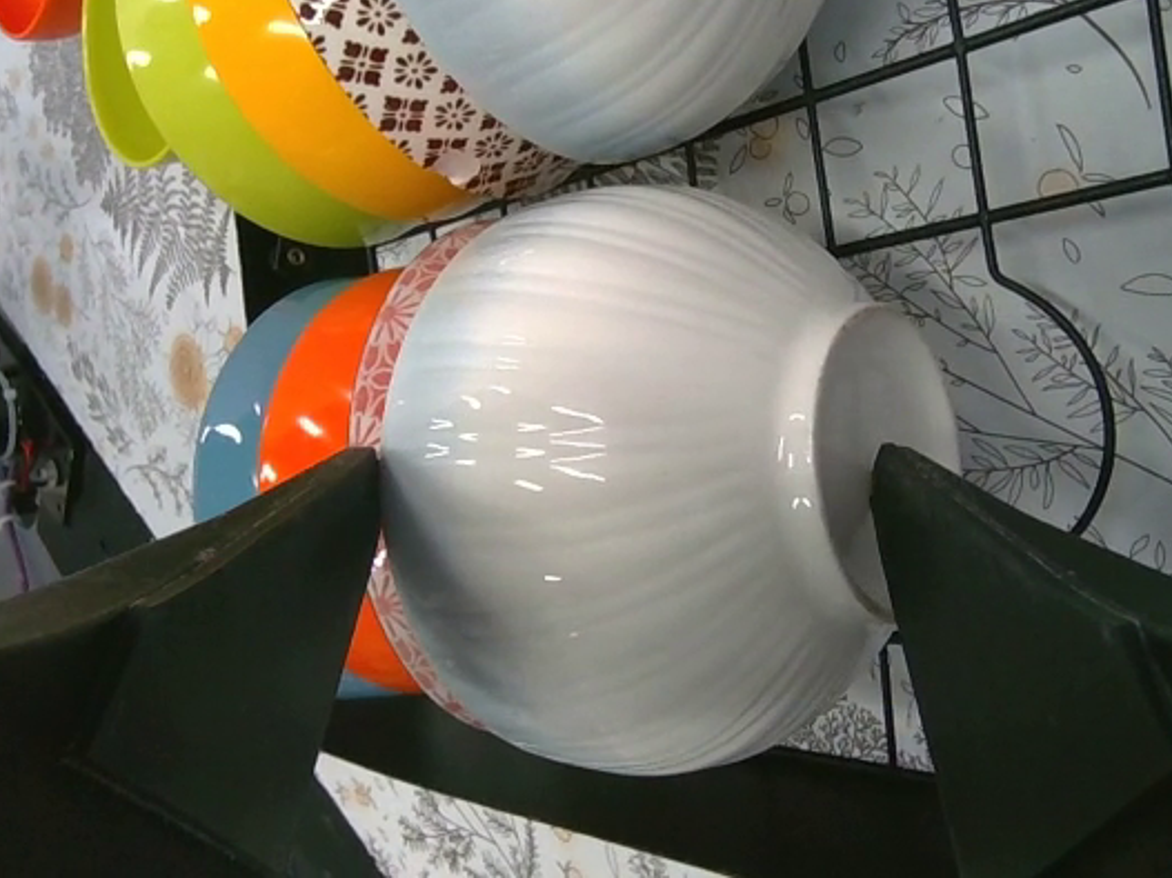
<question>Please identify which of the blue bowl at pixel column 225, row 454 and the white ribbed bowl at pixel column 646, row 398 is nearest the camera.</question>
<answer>the white ribbed bowl</answer>
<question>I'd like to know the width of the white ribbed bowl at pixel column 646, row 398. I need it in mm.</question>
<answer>85 mm</answer>
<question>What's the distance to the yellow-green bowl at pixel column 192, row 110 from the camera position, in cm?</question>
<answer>21.0 cm</answer>
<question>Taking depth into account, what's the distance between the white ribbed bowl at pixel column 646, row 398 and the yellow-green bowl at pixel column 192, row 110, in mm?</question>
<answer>151 mm</answer>
